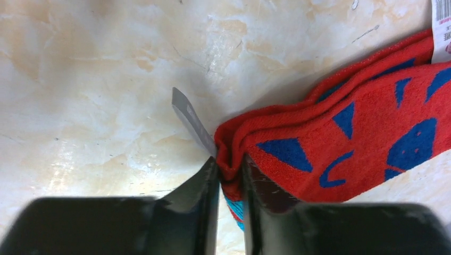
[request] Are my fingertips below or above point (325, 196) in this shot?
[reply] In the shot, the fingertips are above point (325, 196).
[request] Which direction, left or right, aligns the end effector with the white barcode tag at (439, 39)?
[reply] Looks like right.
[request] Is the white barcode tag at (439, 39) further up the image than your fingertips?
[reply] Yes.
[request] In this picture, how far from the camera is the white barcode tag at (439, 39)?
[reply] The white barcode tag at (439, 39) sits about 15.5 centimetres away.
